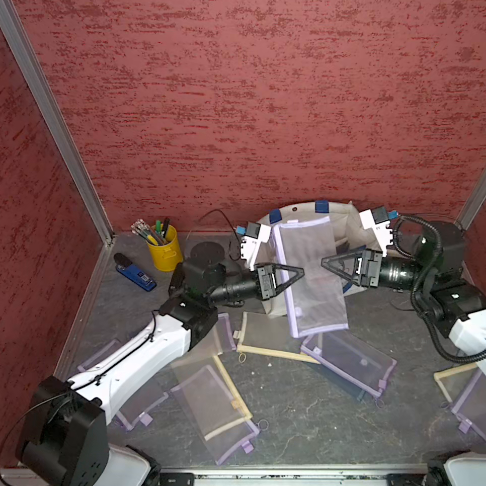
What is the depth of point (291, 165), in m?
1.049
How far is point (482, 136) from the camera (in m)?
0.988
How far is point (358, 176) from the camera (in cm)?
108.2
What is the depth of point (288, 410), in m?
0.867
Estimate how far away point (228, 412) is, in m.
0.855
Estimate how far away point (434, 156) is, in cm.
103.3
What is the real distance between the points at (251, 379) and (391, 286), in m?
0.455
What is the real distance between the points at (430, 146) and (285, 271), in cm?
62.5
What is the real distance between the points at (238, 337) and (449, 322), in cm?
56.2
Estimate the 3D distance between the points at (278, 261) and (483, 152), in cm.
74.4
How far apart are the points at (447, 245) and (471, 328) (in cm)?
12.3
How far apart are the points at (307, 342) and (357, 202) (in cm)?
48.8
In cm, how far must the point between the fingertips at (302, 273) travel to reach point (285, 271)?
3.6
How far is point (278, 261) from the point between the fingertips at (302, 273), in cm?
5.4
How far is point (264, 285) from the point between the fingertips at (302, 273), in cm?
10.2
